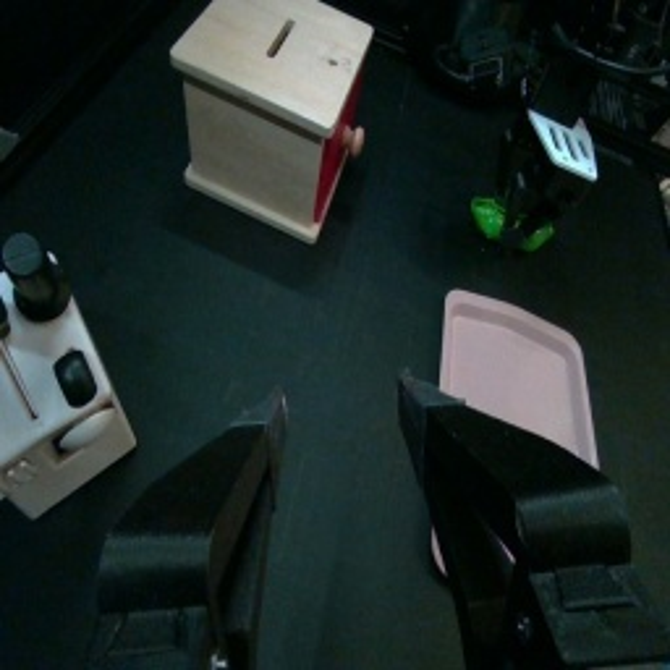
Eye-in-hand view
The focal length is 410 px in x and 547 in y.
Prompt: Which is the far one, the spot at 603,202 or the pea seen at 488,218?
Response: The spot at 603,202.

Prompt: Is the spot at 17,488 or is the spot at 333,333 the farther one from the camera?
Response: The spot at 333,333 lies farther out.

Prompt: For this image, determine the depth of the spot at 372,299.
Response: Roughly 16.0 inches from the viewpoint.

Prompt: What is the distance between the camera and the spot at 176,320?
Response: It's roughly 14.1 inches from the lens.

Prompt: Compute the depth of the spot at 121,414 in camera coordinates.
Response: The camera is 10.7 inches from the spot at 121,414.

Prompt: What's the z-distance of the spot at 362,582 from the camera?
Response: It's 11.8 inches away.

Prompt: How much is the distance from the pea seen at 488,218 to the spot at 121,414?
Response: approx 15.5 inches

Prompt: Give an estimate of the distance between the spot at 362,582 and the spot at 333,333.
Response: My estimate is 6.4 inches.

